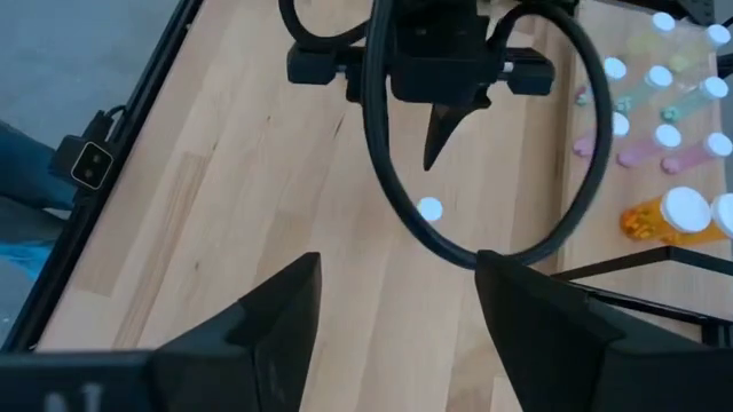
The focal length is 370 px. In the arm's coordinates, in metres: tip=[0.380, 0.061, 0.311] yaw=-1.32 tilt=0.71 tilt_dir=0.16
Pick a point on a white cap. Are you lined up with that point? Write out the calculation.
White cap: pixel (685, 207)
Going straight down, the gripper lands at: (353, 319)
Error right in the picture ≈ 0.318 m
Error up in the picture ≈ 0.098 m
Picture right, in the arm's axes = (cos(yaw), sin(yaw)) = (cos(-1.32), sin(-1.32)) = (0.248, -0.969)
Picture up, in the arm's axes = (-sin(yaw), cos(yaw)) = (0.969, 0.248)
Move = error right × picture right + error up × picture up = 0.318 × (0.248, -0.969) + 0.098 × (0.969, 0.248) = (0.174, -0.284) m
Goal = tip + move = (0.380, 0.061) + (0.174, -0.284) = (0.554, -0.223) m
Distance to move = √(0.174² + (-0.284)²) = 0.333 m
Lined up (within 0.02 m)? 0.333 ≥ 0.02, so no
